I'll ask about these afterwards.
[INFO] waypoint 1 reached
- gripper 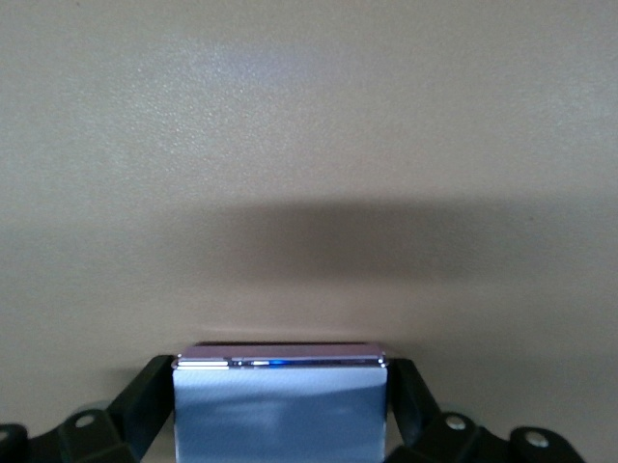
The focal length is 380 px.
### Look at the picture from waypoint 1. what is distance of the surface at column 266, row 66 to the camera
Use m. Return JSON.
{"result_m": 0.13}

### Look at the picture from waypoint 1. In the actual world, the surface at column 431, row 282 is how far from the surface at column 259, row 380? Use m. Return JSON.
{"result_m": 0.07}

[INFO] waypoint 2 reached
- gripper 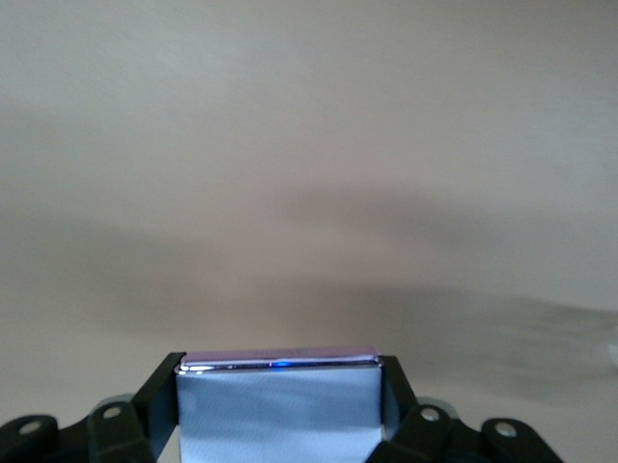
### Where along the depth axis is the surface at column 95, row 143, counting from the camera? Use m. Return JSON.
{"result_m": 0.30}

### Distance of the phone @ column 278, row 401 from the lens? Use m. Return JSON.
{"result_m": 0.13}

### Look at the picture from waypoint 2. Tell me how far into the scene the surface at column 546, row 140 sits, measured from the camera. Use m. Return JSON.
{"result_m": 0.30}

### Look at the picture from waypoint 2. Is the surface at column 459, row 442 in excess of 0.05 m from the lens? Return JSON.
{"result": true}

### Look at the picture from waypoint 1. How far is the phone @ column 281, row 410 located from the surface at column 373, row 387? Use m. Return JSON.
{"result_m": 0.03}

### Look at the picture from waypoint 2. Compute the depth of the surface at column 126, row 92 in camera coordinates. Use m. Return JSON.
{"result_m": 0.29}

